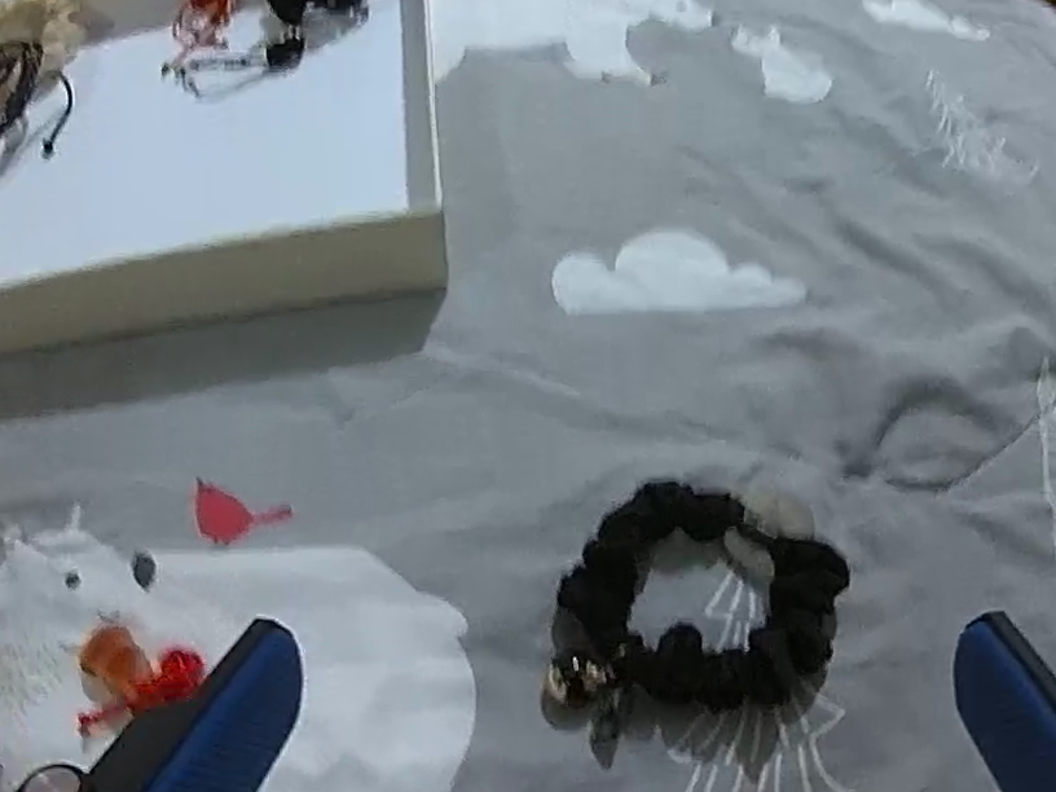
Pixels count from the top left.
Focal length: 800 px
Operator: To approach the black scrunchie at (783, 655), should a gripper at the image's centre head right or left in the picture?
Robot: Right
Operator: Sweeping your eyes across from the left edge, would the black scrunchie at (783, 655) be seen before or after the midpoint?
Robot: After
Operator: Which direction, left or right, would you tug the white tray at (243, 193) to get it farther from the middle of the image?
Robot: Left
